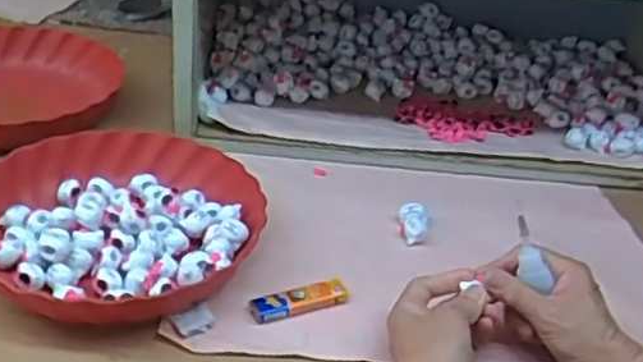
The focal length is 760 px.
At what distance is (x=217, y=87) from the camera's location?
2.816ft

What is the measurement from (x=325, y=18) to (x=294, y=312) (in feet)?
1.658

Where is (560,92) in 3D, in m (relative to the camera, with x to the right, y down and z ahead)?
(0.295, -0.109, 0.941)

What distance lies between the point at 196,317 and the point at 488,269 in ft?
0.750

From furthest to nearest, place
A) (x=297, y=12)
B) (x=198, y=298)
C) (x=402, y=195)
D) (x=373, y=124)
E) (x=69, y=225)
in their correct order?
(x=297, y=12) → (x=373, y=124) → (x=402, y=195) → (x=69, y=225) → (x=198, y=298)

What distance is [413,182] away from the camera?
0.807 meters

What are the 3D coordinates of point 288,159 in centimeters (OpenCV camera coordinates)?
(-3.6, -2.3, 81.6)

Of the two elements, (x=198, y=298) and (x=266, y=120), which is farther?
(x=266, y=120)

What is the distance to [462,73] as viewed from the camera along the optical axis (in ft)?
3.146

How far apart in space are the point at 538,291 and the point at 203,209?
11.58 inches

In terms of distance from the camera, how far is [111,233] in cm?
63.8

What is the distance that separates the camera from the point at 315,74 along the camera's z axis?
0.936m

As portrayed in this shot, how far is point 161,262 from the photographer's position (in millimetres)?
609

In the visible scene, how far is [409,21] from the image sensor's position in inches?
40.38

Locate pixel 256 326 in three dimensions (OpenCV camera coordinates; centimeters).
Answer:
(-5.1, 11.3, 58.6)

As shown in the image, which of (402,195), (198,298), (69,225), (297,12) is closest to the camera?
(198,298)

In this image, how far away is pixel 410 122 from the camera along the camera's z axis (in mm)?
882

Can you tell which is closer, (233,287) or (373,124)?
(233,287)

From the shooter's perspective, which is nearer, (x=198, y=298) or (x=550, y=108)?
(x=198, y=298)

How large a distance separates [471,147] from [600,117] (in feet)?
0.552

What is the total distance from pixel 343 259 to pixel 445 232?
123 millimetres

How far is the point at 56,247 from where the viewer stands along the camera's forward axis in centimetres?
59.7

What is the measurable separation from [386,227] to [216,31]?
0.346m
